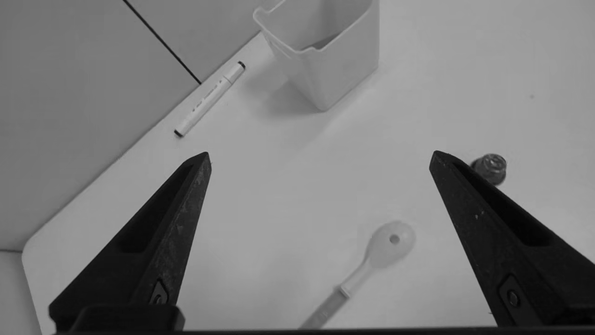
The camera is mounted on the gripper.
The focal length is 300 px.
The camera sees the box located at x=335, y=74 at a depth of 14.4 inches.
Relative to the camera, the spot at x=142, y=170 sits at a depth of 18.6 inches.
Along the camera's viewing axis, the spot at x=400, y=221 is 13.2 inches out.
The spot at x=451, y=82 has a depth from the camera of 15.0 inches.
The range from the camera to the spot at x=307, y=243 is 14.0 inches.
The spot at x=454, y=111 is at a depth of 14.4 inches.
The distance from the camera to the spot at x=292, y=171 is 15.7 inches.
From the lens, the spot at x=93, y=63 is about 15.1 inches away.
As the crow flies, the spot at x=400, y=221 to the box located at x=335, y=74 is 7.5 inches.
